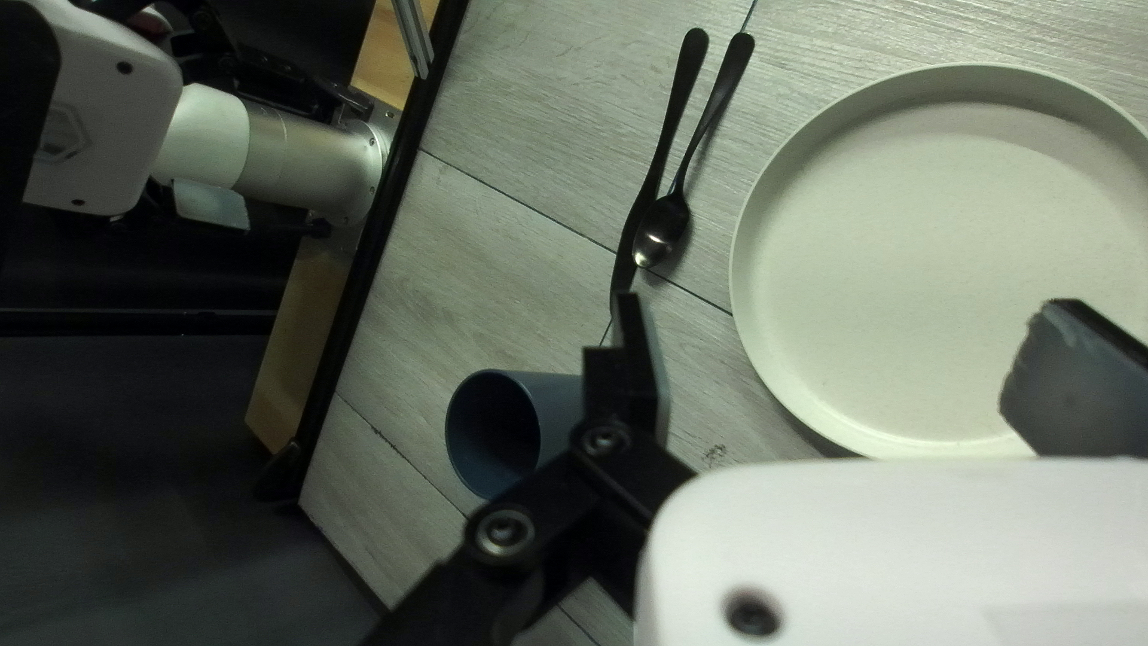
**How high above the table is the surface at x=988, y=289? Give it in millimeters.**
0

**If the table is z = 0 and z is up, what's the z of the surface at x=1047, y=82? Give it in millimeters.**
18

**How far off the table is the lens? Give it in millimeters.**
484

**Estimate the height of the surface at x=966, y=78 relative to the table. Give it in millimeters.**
16

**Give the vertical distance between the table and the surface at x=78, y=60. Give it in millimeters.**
381

